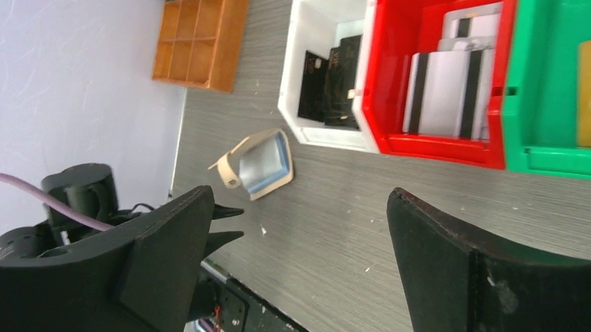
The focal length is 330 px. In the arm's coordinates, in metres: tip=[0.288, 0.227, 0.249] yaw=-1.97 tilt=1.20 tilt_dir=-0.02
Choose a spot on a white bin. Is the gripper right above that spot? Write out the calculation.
White bin: pixel (333, 7)
Going straight down, the gripper lands at: (463, 203)
Gap right in the image ≈ -0.114 m
Gap up in the image ≈ 0.237 m
Image right, in the arm's axes = (cos(yaw), sin(yaw)) = (cos(-1.97), sin(-1.97)) = (-0.389, -0.921)
Image up, in the arm's axes = (-sin(yaw), cos(yaw)) = (0.921, -0.389)
Move = gap right × image right + gap up × image up = -0.114 × (-0.389, -0.921) + 0.237 × (0.921, -0.389) = (0.263, 0.013) m
Target = tip + move = (0.288, 0.227) + (0.263, 0.013) = (0.551, 0.240) m
Length of the move = √(0.263² + 0.013²) = 0.263 m
Lined up (within 0.02 m)? 0.263 ≥ 0.02, so no
